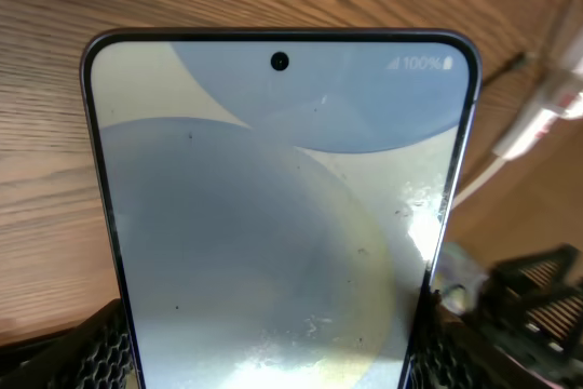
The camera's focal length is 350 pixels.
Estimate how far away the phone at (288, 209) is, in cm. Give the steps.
Actual size ≈ 7.3 cm
Endpoints: (105, 209), (447, 209)
Size in pixels = 447 − 105 = 342 px
Depth = focal length × actual size ÷ size in pixels = 350 × 7.3 ÷ 342 = 7.5 cm
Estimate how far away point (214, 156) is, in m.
0.071
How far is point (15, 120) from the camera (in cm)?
17.2
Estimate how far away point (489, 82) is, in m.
0.384
